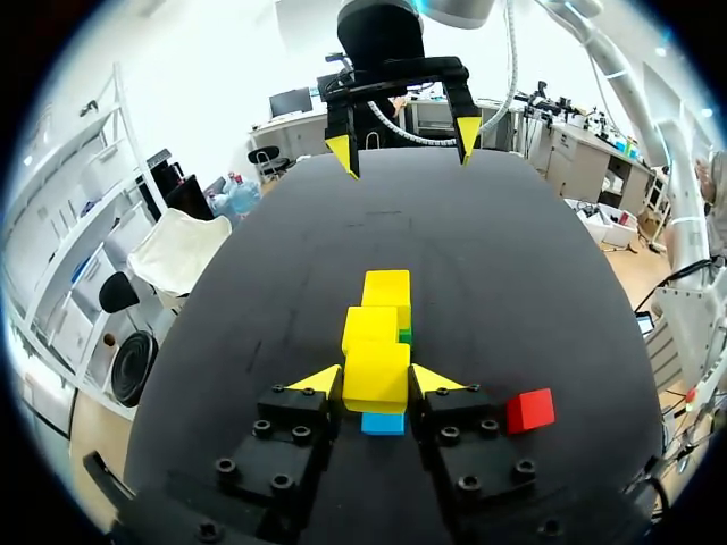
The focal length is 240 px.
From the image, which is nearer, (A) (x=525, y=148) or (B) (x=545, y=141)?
(B) (x=545, y=141)

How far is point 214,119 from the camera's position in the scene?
5.323ft

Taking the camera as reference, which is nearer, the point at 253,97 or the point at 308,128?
the point at 253,97

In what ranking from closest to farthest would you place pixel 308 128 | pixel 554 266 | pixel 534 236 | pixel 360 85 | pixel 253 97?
pixel 360 85
pixel 554 266
pixel 534 236
pixel 253 97
pixel 308 128

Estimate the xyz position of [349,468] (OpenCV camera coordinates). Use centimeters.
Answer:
(-2.1, 15.4, 14.8)

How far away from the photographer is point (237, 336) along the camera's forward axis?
0.247 m

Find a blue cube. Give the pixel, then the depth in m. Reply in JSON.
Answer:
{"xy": [384, 425], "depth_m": 0.147}

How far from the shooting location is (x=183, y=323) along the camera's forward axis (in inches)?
10.50

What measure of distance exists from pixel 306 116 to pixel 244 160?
0.859m

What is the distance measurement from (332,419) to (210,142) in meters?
2.665

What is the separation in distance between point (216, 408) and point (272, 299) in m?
0.153

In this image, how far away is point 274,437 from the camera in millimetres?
58

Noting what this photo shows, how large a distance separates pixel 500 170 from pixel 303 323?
533mm

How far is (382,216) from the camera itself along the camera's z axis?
37.6 centimetres

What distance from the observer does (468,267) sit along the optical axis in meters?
0.281

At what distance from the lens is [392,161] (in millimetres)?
546

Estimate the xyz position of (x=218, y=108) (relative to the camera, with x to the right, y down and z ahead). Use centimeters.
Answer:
(-163.6, -177.8, 162.1)

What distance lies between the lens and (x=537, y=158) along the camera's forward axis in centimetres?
175.1
